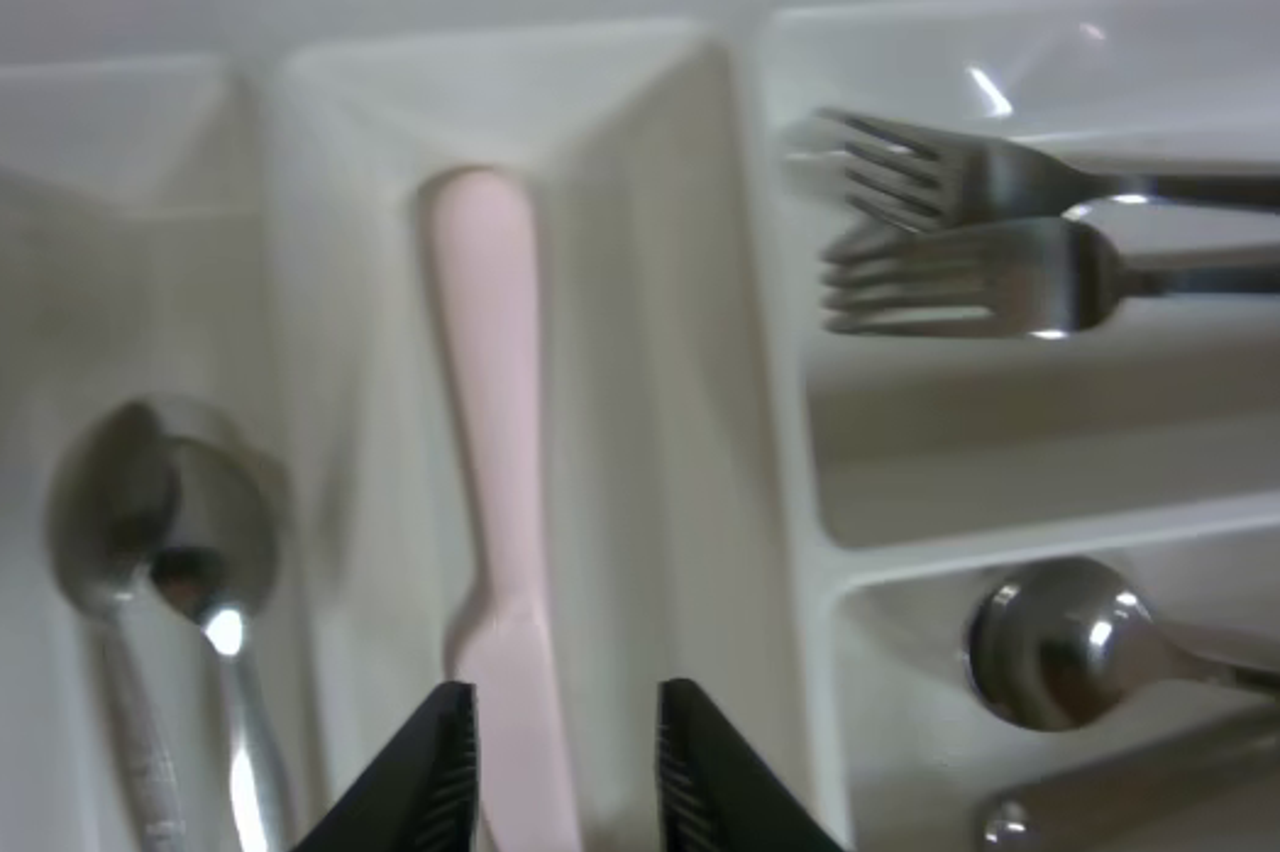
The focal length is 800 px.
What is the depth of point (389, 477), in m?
0.175
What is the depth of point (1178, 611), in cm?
18.9
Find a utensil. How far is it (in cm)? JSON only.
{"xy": [1014, 279], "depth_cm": 17.6}
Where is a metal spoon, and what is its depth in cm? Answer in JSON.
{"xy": [113, 496], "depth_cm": 17.1}
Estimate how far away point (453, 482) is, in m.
0.181
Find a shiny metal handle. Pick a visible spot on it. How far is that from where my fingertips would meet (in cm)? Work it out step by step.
Where the fingertips would meet: pixel (565, 721), depth ≈ 9.5 cm
Shiny metal handle: pixel (1056, 816), depth ≈ 18.7 cm
Ahead = object depth − fingertip depth = 18.7 − 9.5 = 9.2 cm
Right of the fingertips ≈ 11.6 cm
Down from the fingertips ≈ 5.6 cm
Straight-line distance = √(ahead² + right² + down²) = √(9.2² + 11.6² + 5.6²) = 15.8 cm
